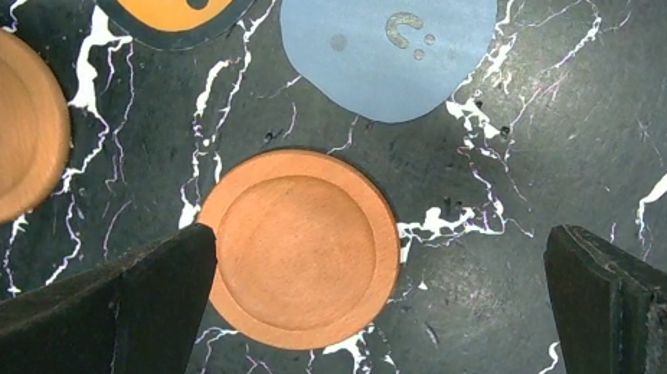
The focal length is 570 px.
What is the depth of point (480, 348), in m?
0.258
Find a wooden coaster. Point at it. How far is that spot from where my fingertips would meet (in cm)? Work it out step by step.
Where the fingertips would meet: pixel (379, 234), depth ≈ 14.9 cm
Wooden coaster: pixel (309, 240), depth ≈ 24.6 cm
Forward = object depth − fingertip depth = 24.6 − 14.9 = 9.7 cm
Right of the fingertips ≈ -3.6 cm
Down from the fingertips ≈ 1.4 cm
Distance = √(forward² + right² + down²) = √(9.7² + (-3.6)² + 1.4²) = 10.4 cm
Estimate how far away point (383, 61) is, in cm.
23.8
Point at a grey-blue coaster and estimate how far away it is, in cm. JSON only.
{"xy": [388, 7], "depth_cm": 23.5}
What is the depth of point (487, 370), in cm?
25.9
